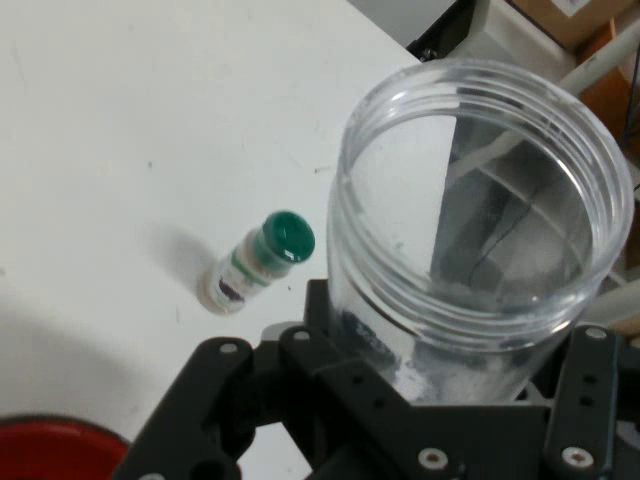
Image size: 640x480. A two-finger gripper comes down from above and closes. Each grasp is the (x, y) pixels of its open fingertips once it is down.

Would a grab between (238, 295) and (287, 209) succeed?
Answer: Yes

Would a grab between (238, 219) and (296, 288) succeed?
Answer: Yes

